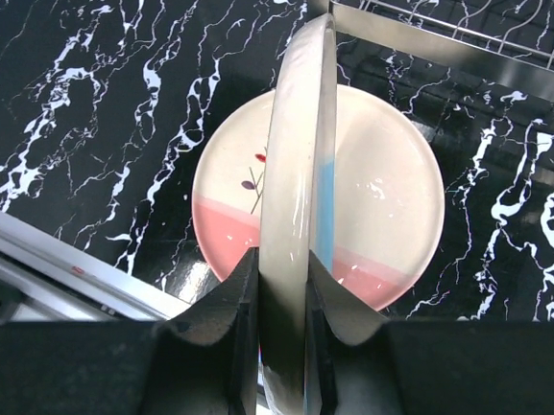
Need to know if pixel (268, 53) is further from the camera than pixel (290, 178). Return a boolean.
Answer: true
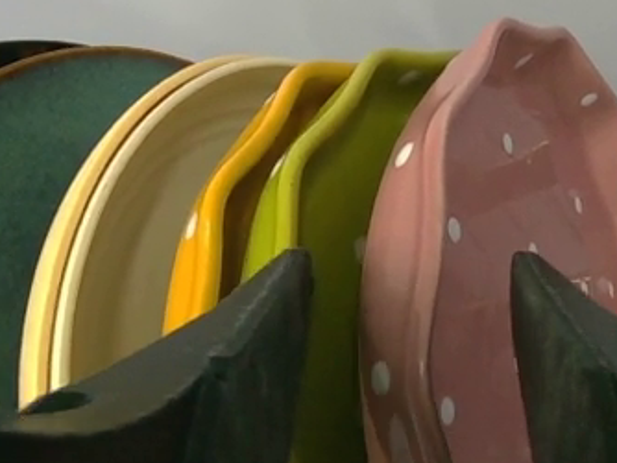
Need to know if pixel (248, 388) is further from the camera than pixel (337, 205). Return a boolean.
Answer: false
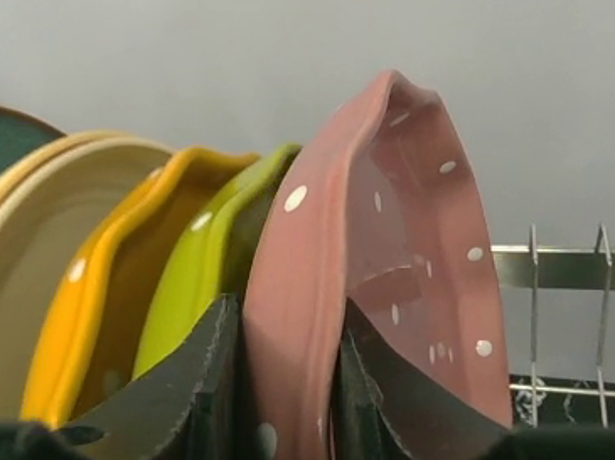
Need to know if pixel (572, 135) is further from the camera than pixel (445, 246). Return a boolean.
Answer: true
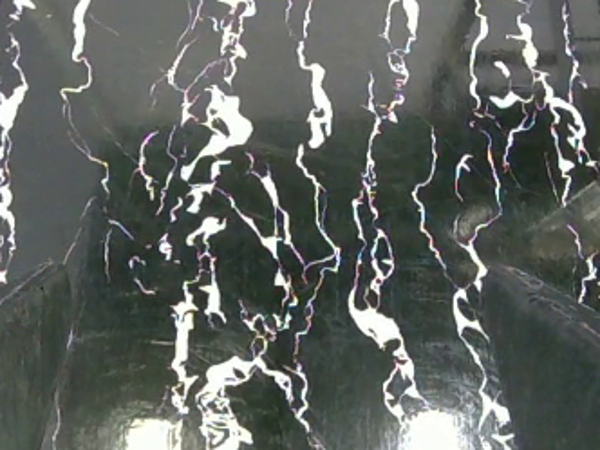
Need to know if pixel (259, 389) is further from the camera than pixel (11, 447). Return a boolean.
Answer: true
